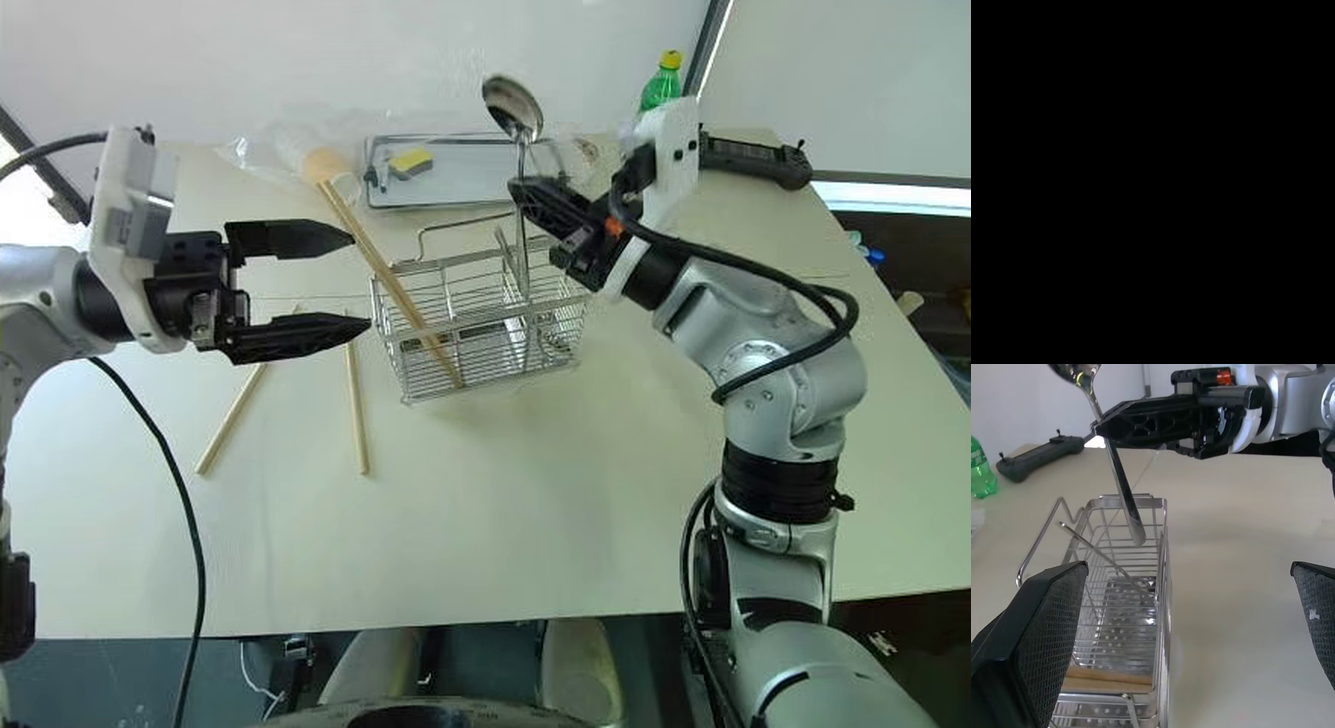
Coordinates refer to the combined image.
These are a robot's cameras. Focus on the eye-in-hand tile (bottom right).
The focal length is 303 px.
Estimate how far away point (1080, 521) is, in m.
0.272
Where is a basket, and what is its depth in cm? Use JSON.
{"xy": [1118, 602], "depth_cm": 36.3}
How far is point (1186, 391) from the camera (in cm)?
22.2
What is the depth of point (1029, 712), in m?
0.063
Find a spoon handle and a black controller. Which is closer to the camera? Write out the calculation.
Spoon handle: at (1121, 479), depth ≈ 22.5 cm
Black controller: at (1044, 448), depth ≈ 73.3 cm
Depths: 22.5 < 73.3
Closer: spoon handle
